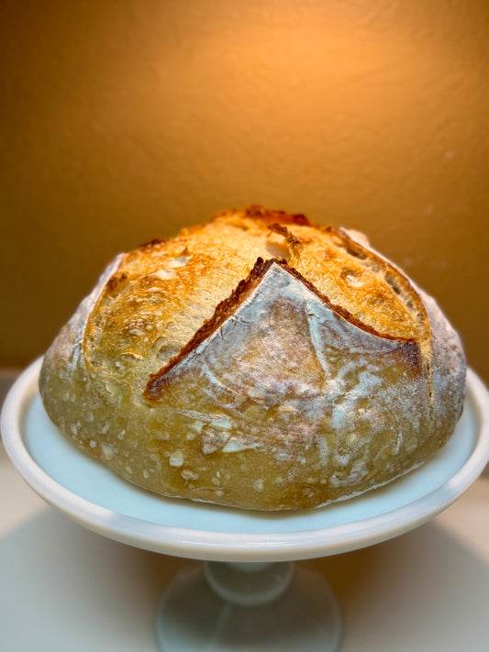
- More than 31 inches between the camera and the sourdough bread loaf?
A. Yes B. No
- B.
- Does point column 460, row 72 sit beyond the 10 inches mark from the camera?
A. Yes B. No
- A.
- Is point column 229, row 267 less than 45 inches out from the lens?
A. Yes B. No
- A.
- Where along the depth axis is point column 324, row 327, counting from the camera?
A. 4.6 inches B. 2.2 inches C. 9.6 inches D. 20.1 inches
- D.
